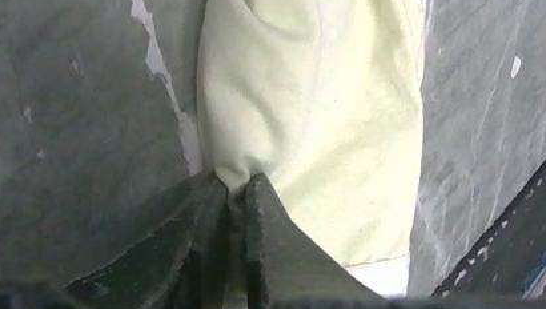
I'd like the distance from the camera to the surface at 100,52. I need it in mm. 120 millimetres
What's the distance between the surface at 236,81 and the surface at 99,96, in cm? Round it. 3 centimetres
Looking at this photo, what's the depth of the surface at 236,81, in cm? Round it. 13 centimetres
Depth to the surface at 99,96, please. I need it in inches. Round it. 5 inches
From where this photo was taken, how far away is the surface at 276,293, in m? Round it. 0.08 metres
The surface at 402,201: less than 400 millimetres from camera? yes
